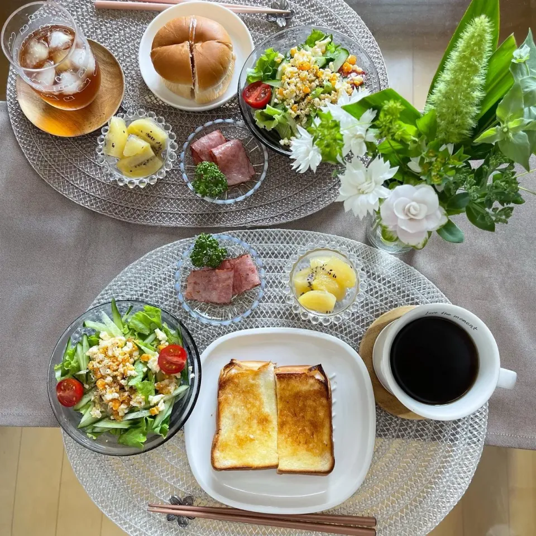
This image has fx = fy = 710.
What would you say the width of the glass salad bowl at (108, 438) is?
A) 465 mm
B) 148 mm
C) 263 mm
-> B) 148 mm
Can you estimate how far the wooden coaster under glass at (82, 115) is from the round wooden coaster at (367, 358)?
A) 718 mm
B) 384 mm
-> B) 384 mm
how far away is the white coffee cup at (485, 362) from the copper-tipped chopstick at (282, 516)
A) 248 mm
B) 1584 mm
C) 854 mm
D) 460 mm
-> A) 248 mm
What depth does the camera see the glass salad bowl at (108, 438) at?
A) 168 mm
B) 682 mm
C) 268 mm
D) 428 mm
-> B) 682 mm
